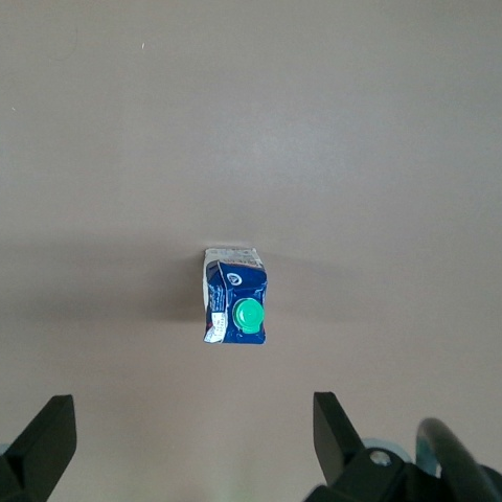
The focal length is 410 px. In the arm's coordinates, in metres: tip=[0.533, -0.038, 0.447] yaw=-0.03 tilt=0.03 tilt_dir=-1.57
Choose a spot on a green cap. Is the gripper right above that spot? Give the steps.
Green cap: pixel (247, 311)
Going straight down, the gripper lands at: (209, 264)
Error right in the picture: about 0.040 m
Error up in the picture: about -0.038 m
Picture right, in the arm's axes = (cos(yaw), sin(yaw)) = (cos(-0.03), sin(-0.03)) = (1.000, -0.030)
Picture up, in the arm's axes = (-sin(yaw), cos(yaw)) = (0.030, 1.000)
Move = error right * picture right + error up * picture up = 0.040 * (1.000, -0.030) + (-0.038) * (0.030, 1.000) = (0.039, -0.039) m
New position = tip + move = (0.533, -0.038) + (0.039, -0.039) = (0.572, -0.077) m
Length of the move = sqrt(0.039^2 + (-0.039)^2) = 0.055 m
Lined up (within 0.02 m)? 0.055 >= 0.02, so no
